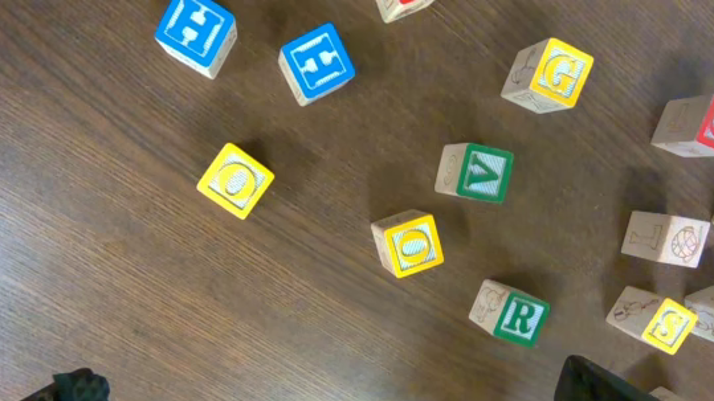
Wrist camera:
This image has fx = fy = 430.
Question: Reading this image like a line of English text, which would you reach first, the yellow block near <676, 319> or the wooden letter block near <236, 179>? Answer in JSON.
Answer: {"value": "the wooden letter block"}

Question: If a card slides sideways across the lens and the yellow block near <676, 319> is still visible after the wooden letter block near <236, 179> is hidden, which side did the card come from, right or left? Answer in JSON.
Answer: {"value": "left"}

